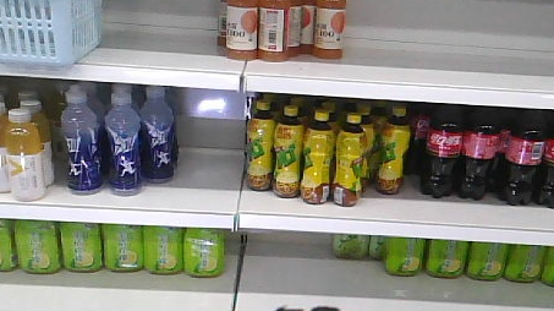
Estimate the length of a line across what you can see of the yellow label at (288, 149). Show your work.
True size: about 11.7 cm
Edge pixels: (288, 125), (288, 183)
Size in the image = 183 - 125 = 58 px
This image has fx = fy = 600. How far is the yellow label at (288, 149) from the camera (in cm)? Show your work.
Distance = focal length * true size / size in the image = 600 * 11.7 / 58 = 121.0 cm
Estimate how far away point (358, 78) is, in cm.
106.4
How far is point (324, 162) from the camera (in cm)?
119.1
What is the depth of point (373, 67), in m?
1.153
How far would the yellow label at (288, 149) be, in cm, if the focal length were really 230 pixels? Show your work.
Distance = focal length * true size / size in the image = 230 * 11.7 / 58 = 46.4 cm
